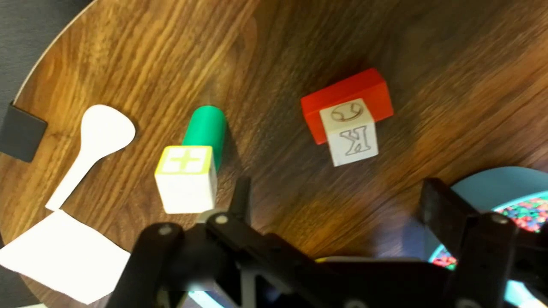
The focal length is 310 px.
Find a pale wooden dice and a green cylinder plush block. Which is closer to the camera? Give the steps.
Pale wooden dice: at (185, 174), depth ≈ 17.6 cm
Green cylinder plush block: at (206, 129), depth ≈ 22.1 cm
Depths: 17.6 < 22.1
Closer: pale wooden dice
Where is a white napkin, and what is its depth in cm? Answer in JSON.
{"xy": [61, 253], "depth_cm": 34.3}
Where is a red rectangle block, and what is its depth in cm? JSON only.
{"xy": [364, 86], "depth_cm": 21.9}
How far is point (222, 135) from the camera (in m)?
0.234
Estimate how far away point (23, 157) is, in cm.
26.5
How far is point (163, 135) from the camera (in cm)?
26.2
